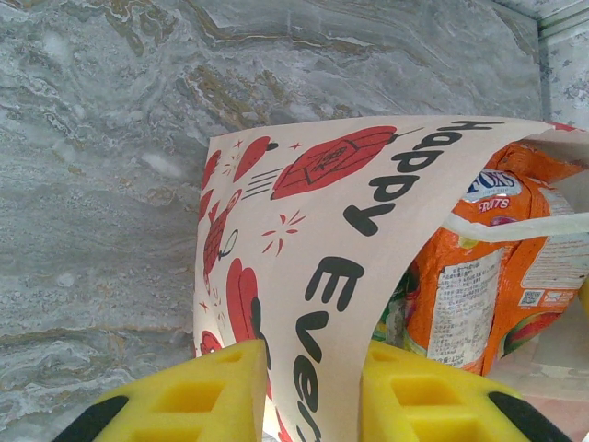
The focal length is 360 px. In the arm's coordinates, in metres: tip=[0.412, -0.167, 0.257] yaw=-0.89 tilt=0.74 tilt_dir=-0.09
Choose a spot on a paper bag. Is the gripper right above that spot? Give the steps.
Paper bag: pixel (319, 211)
Where the gripper would land: (304, 357)
Error right in the picture ≈ 0.014 m
Error up in the picture ≈ 0.040 m
Picture right, in the arm's axes = (cos(yaw), sin(yaw)) = (cos(-0.89), sin(-0.89)) = (0.629, -0.777)
Picture up, in the arm's axes = (-sin(yaw), cos(yaw)) = (0.777, 0.629)
Move = error right * picture right + error up * picture up = 0.014 * (0.629, -0.777) + 0.040 * (0.777, 0.629) = (0.040, 0.014) m
Goal = tip + move = (0.412, -0.167) + (0.040, 0.014) = (0.452, -0.153) m
Length of the move = sqrt(0.040^2 + 0.014^2) = 0.042 m
Lined up (within 0.02 m)? 0.042 >= 0.02, so no
